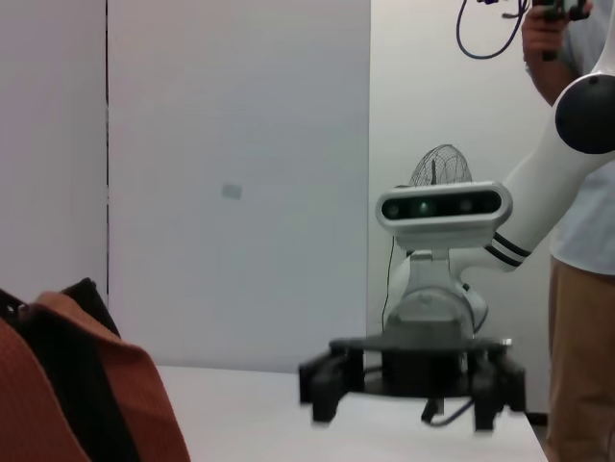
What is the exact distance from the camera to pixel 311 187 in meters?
0.836

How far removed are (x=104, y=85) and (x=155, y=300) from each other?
1.076 feet

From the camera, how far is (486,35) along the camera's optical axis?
2.209 m

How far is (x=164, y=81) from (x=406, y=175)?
1.558 metres

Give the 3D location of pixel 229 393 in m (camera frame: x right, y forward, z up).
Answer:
(-0.094, 0.765, -0.208)

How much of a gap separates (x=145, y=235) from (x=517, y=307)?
70.75 inches

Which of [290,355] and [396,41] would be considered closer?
[290,355]

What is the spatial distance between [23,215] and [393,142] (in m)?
1.756

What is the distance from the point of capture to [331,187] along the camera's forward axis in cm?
83.3

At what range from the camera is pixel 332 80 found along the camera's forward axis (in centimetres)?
82.5

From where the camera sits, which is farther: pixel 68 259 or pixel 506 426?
pixel 68 259

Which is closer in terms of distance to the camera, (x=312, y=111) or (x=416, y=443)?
(x=416, y=443)

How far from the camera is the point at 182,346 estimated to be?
34.55 inches

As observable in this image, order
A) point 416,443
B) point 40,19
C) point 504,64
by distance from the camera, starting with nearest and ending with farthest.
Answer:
point 416,443, point 40,19, point 504,64

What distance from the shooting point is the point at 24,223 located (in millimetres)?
705

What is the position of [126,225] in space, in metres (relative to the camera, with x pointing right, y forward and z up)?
(-0.262, 0.880, 0.012)

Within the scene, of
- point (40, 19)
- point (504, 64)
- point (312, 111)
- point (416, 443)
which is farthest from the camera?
point (504, 64)

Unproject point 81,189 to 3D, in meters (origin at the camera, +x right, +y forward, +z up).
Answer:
(-0.305, 0.818, 0.062)

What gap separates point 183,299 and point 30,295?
0.718ft

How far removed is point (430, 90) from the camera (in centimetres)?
225.9

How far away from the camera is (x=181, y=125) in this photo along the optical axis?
860 mm

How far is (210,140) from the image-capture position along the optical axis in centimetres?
85.4

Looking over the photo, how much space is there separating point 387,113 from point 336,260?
155.5 centimetres
